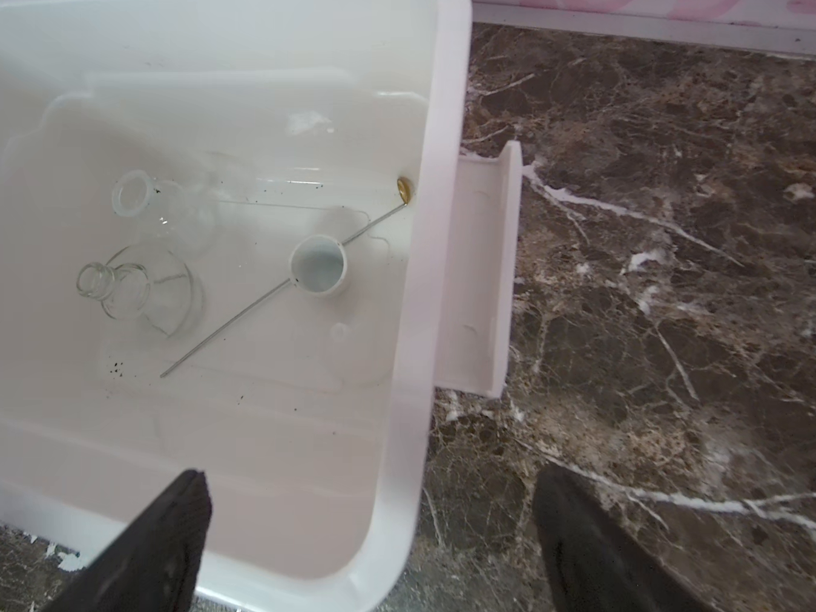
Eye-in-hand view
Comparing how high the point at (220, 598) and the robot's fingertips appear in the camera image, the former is lower.
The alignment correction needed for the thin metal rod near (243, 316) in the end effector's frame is 0.099 meters to the left and 0.103 meters down.
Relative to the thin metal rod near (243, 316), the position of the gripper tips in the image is lower.
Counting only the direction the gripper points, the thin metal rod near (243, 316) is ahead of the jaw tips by 0.220 meters.
